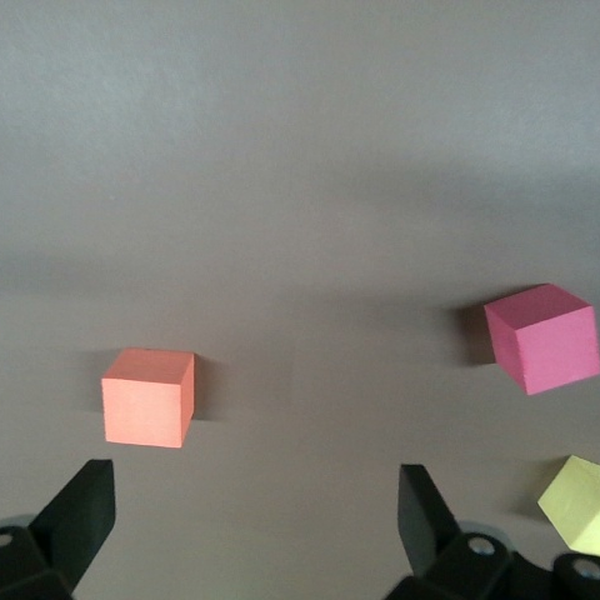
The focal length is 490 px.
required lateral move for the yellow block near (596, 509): Right
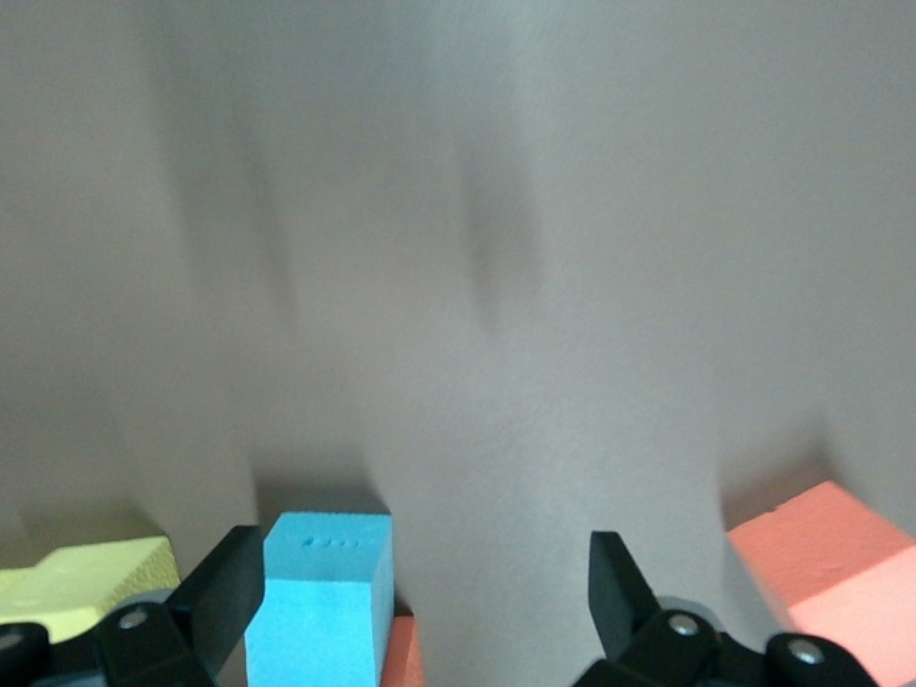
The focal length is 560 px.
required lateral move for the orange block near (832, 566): Right
